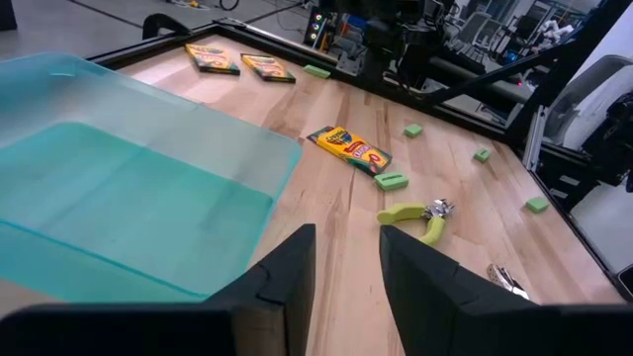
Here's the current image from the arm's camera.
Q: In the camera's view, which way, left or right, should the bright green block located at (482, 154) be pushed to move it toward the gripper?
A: left
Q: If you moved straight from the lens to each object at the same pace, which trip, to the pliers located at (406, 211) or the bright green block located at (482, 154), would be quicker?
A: the pliers
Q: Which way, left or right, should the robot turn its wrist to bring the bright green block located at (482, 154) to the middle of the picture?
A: right
